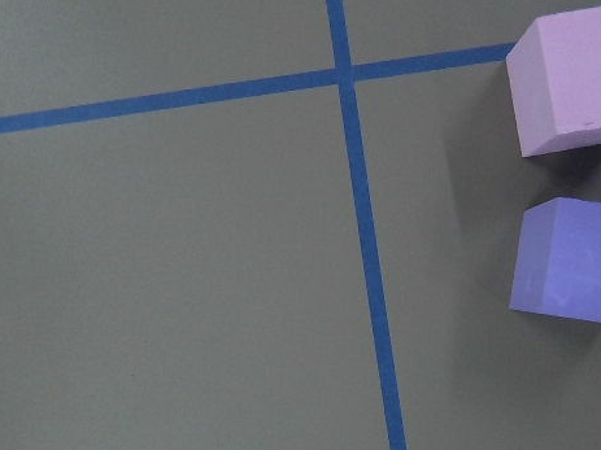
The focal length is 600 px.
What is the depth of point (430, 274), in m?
0.372
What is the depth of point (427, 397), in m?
0.371
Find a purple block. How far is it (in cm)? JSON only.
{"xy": [592, 258], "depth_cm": 30.7}
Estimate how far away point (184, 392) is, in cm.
37.2
